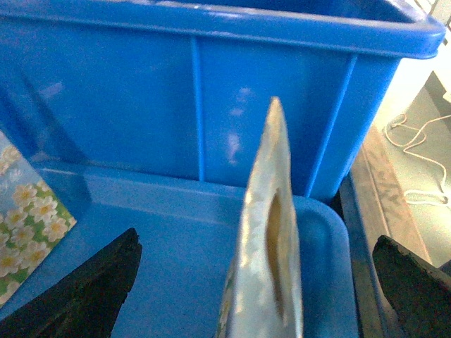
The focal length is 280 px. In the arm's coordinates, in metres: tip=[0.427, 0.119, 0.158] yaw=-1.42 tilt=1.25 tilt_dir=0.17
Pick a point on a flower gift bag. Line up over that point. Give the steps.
Flower gift bag: pixel (35, 221)
Going straight down, the gripper lands at: (258, 330)
Gap right in the image: about -0.178 m
Gap up in the image: about 0.071 m
Image right, in the arm's axes = (cos(yaw), sin(yaw)) = (cos(-1.42), sin(-1.42)) = (0.150, -0.989)
Image up, in the arm's axes = (-sin(yaw), cos(yaw)) = (0.989, 0.150)
Move = gap right * image right + gap up * image up = -0.178 * (0.150, -0.989) + 0.071 * (0.989, 0.150) = (0.044, 0.187) m
Goal = tip + move = (0.427, 0.119) + (0.044, 0.187) = (0.471, 0.306) m
Distance to move = sqrt(0.044^2 + 0.187^2) = 0.192 m
Already lined up (within 0.02 m)? 0.192 >= 0.02, so no
